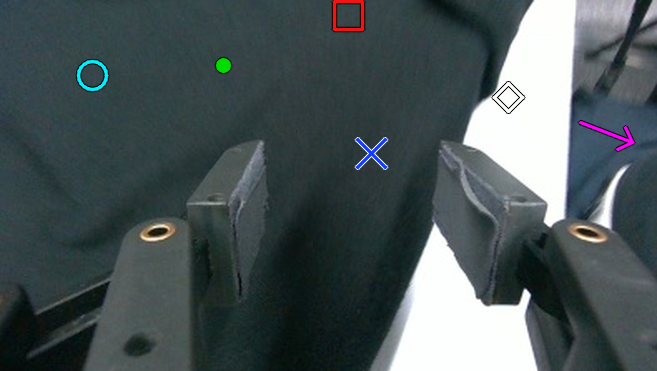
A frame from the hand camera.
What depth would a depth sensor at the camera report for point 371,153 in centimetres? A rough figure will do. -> 17 cm
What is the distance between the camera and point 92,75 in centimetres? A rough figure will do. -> 18 cm
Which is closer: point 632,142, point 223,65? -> point 223,65
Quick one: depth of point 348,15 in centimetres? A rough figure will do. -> 19 cm
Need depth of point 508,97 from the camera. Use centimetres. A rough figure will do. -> 17 cm
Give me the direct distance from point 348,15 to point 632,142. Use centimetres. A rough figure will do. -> 22 cm
